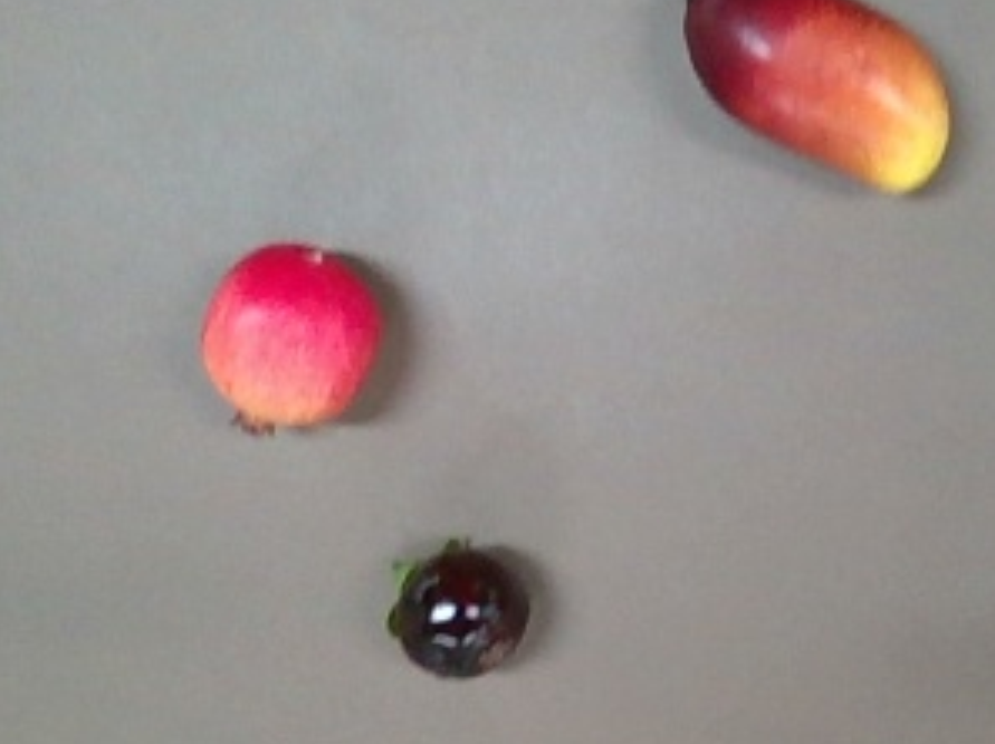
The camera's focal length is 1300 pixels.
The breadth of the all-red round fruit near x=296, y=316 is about 7.2 cm.
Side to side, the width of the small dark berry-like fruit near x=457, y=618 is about 5.7 cm.
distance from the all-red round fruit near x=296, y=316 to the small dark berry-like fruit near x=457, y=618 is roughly 14.7 cm
